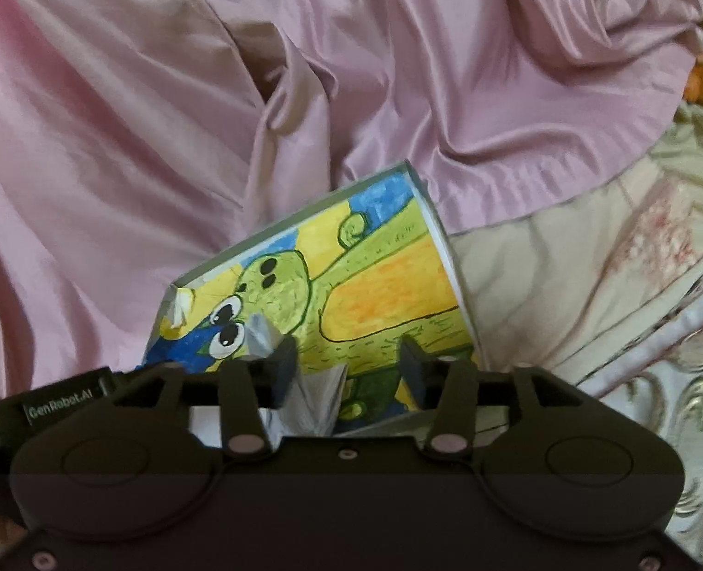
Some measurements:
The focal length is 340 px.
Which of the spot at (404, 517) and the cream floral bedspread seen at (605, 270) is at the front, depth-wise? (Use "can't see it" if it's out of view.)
It's the spot at (404, 517).
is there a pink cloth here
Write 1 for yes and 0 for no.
1
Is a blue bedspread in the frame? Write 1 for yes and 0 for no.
0
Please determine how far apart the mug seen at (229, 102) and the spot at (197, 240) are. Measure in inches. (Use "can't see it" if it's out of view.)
can't see it
